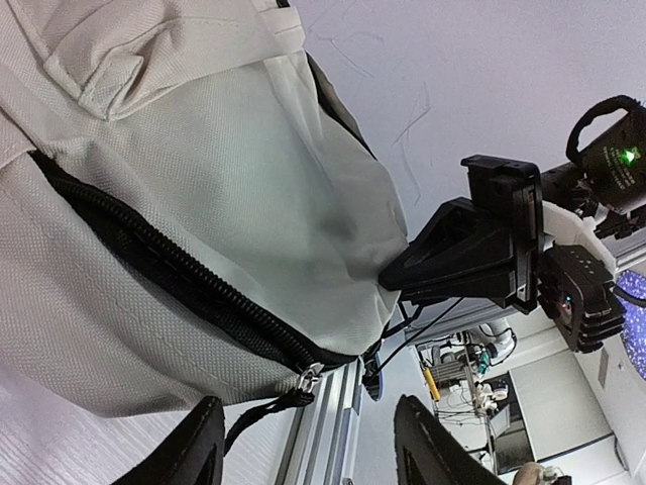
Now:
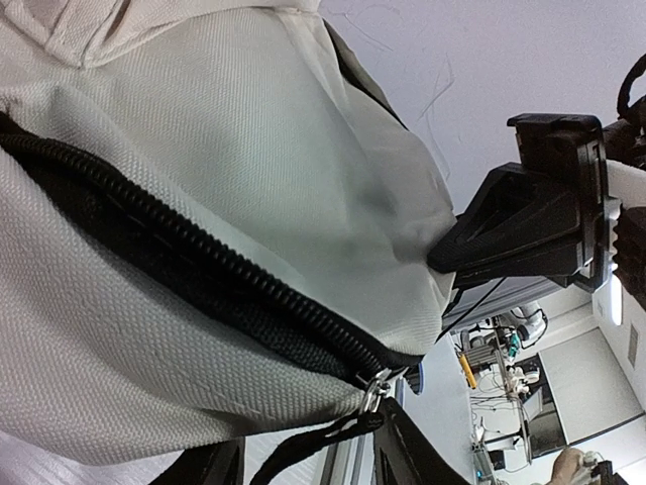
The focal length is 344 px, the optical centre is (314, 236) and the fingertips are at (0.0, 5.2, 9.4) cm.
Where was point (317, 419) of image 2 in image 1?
[267, 393]
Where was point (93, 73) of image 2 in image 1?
[115, 124]
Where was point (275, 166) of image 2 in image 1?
[251, 201]
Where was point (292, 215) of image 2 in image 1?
[262, 241]
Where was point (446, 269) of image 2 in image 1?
[393, 287]
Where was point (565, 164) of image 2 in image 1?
[503, 204]
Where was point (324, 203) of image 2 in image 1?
[289, 231]
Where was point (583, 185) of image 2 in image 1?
[518, 223]
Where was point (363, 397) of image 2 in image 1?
[298, 379]
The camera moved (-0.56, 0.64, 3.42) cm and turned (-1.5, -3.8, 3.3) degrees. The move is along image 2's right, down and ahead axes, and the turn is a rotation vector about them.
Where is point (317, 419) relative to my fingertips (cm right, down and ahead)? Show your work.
In image 1: (267, 393)
Lens distortion: large, but it mostly cancels out here
Without the rotation = (267, 393) rotated by (1.5, 3.8, -3.3) degrees = (299, 383)
Disparity in y = 383 − 419 = -36 px
Pixels from centre = 383 − 236 = 147 px
Depth = (focal length × move down − pixels from centre × move ahead) ÷ disparity = (344 × 0.64 − 147 × 3.42) ÷ (-36) = (220.16 − 502.74) ÷ (-36) = -282.58 ÷ (-36) = 7.8 cm
Right of the camera ≈ 0.1 cm
Down from the camera ≈ 4.6 cm
Offset = (right, down, depth) − fingertips = (0.1, 4.6, 7.8) − (0.0, 5.2, 9.4) = (0.1, -0.6, -1.6) cm
Between the fingers? maybe
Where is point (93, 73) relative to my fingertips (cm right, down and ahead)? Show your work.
In image 1: (115, 124)
Lens distortion: too large to triangulate
Depth by eye ≈ 7.4 cm
Right of the camera ≈ -6.1 cm
Down from the camera ≈ -4.5 cm
Offset = (right, down, depth) − fingertips = (-6.1, -4.5, 7.4) − (0.0, 5.2, 9.4) = (-6.1, -9.7, -2.0) cm
Between the fingers? no
